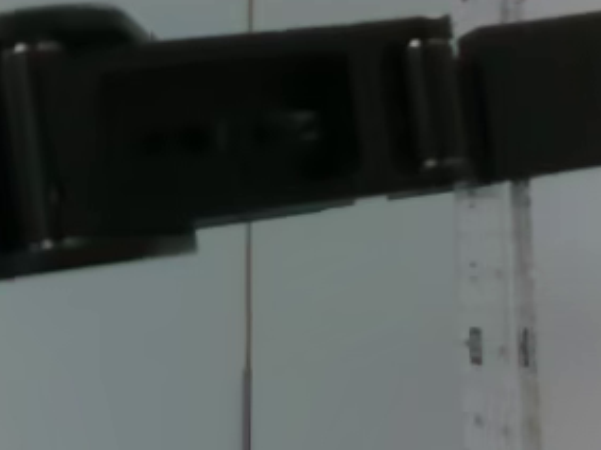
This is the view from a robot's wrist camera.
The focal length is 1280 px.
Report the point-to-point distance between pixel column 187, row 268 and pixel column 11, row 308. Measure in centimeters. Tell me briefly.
About 13.4 cm, straight-line.
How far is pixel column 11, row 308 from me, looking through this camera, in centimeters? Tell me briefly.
The depth is 65.2 cm.
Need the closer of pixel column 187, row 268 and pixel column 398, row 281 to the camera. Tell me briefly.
The nearer one is pixel column 398, row 281.
